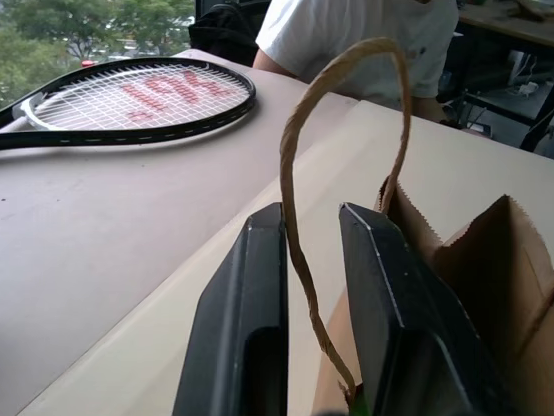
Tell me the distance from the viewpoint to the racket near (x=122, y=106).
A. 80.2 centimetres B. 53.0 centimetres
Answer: B
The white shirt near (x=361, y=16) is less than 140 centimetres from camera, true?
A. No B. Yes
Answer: B
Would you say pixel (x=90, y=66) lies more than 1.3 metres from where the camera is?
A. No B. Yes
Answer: A
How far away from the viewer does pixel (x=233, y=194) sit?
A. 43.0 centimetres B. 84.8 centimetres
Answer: A
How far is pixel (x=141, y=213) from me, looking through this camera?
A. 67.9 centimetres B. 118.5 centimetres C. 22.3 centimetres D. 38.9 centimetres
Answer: D
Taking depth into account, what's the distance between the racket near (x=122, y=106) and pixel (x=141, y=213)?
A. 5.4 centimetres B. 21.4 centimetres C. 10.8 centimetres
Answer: B
